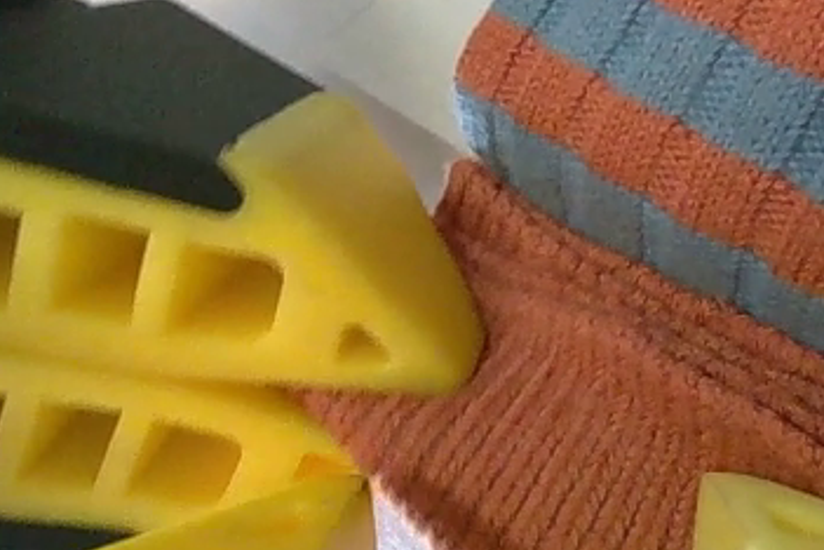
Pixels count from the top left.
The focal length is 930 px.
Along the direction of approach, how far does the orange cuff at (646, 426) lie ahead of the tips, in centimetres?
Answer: 0.6cm
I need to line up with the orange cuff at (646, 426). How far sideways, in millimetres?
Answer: 11mm right
